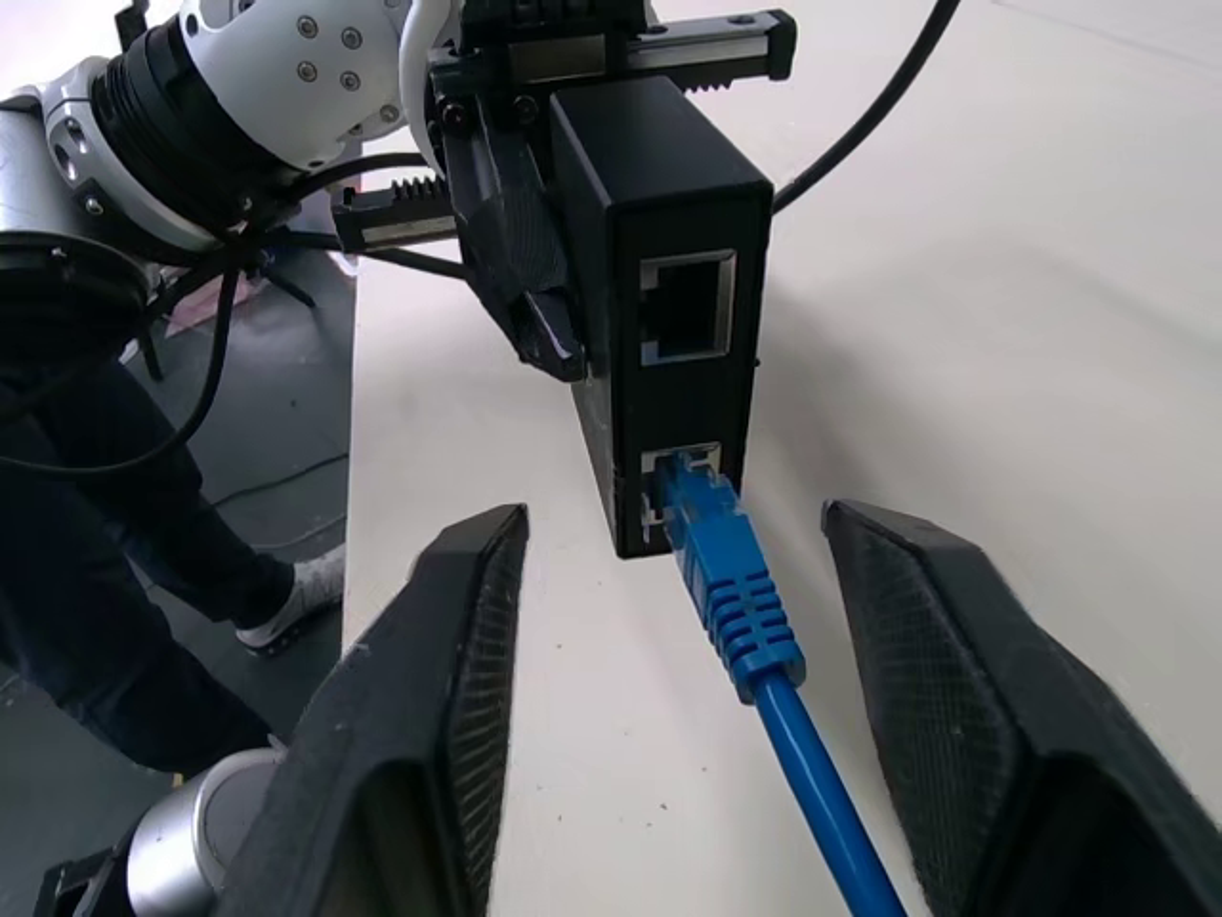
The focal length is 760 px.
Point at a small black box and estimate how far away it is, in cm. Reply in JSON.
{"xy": [669, 209], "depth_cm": 9.8}
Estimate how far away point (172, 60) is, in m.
0.202
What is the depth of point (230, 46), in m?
0.197
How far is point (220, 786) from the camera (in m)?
0.371
